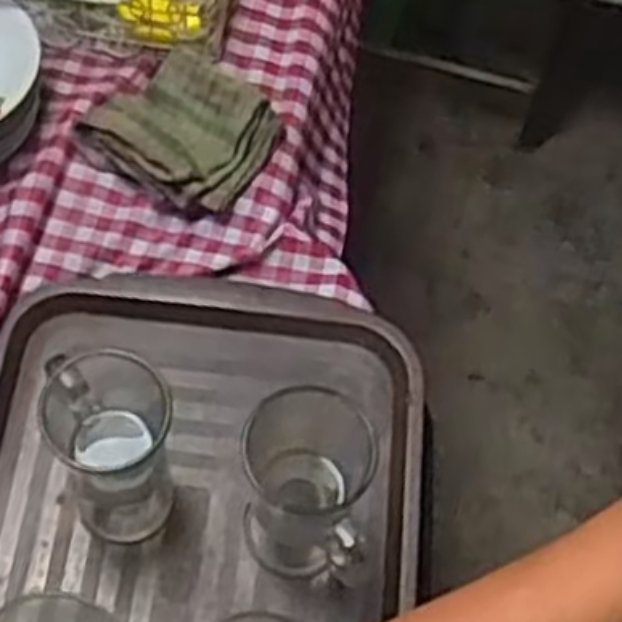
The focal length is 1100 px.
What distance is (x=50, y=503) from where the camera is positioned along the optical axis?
0.75m

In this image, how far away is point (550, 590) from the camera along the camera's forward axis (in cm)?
44.3

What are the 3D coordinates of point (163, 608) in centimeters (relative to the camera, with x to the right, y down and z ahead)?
(-9.7, 19.4, 71.9)

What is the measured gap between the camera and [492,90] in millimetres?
1848

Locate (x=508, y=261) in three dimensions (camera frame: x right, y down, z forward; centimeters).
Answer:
(31.7, -8.1, 180.7)

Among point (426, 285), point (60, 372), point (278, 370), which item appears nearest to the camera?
point (60, 372)

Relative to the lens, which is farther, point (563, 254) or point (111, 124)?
point (563, 254)

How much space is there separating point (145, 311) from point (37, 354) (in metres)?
0.09

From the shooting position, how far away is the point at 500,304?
176.0 centimetres

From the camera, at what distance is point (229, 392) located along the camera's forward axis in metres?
0.79

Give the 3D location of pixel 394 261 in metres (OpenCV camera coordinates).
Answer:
(0.133, -0.080, 1.783)

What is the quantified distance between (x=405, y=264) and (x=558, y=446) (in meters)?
0.37

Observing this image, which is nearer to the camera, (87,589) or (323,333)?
(87,589)

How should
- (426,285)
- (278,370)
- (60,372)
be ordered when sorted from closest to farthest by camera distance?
(60,372), (278,370), (426,285)

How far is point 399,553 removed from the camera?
73.3 centimetres

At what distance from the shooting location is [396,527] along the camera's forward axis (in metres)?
0.74

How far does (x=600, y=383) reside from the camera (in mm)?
1700

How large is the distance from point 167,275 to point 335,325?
0.13 metres

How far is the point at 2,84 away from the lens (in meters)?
0.79

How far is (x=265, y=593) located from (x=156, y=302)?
226mm

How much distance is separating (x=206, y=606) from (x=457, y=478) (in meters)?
0.93

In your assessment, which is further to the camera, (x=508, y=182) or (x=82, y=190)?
(x=508, y=182)

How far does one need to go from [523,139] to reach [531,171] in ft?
0.19
